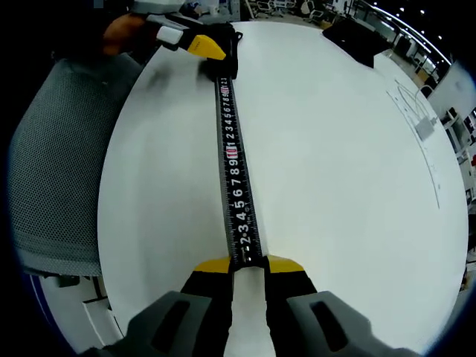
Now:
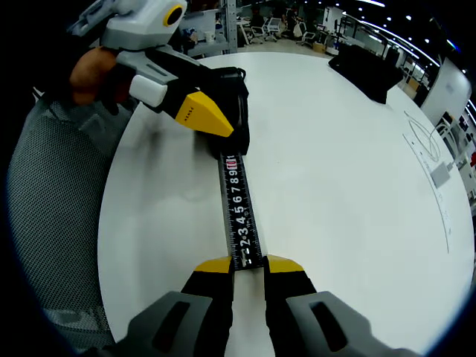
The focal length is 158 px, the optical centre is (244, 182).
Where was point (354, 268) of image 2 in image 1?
[328, 164]
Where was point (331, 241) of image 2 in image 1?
[302, 136]
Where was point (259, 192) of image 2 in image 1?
[244, 100]
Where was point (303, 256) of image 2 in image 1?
[277, 141]
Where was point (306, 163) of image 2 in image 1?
[284, 87]
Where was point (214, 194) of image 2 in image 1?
[209, 102]
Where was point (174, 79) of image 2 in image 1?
[187, 28]
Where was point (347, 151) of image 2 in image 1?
[322, 86]
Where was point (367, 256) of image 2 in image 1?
[340, 158]
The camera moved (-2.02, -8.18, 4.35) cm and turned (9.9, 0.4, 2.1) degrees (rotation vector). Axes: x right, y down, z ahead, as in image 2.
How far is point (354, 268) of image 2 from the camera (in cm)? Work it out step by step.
In image 1: (328, 164)
Lens distortion: too large to triangulate
Depth by eye ≈ 11.1 cm
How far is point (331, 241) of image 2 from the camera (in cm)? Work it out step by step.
In image 1: (302, 136)
Lens distortion: too large to triangulate
Depth by eye ≈ 12.7 cm
